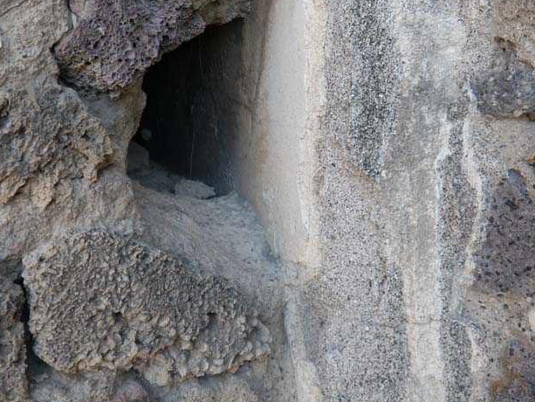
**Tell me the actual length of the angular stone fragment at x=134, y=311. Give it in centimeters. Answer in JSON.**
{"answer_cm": 22.3}

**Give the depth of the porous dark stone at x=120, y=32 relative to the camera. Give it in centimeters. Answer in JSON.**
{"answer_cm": 88.3}

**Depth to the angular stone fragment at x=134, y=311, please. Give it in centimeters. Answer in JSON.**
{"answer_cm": 89.9}

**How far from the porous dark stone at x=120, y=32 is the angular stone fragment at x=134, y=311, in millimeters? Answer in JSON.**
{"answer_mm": 250}

